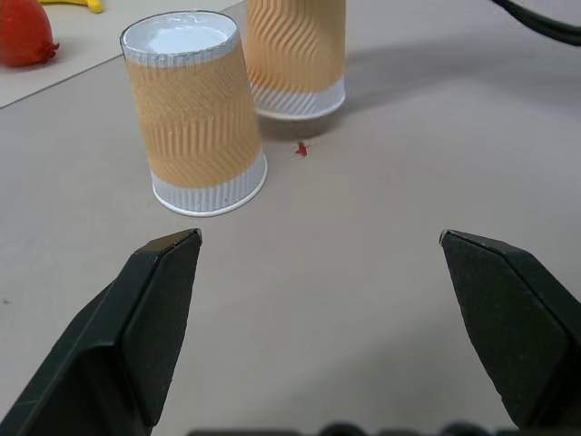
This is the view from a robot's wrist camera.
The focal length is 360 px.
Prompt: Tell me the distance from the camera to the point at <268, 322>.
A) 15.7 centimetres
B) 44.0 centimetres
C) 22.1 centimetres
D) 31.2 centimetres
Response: A)

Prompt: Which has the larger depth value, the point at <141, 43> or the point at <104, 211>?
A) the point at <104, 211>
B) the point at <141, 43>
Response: A)

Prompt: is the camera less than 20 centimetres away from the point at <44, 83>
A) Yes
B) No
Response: B)

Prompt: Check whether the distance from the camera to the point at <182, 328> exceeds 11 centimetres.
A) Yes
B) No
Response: B)

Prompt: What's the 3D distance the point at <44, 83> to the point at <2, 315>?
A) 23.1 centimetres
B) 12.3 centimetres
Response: A)

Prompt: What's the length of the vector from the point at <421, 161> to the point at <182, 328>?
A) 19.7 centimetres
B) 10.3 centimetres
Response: A)

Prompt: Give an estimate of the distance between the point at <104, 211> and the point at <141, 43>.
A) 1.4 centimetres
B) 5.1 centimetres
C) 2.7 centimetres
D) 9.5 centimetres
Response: D)

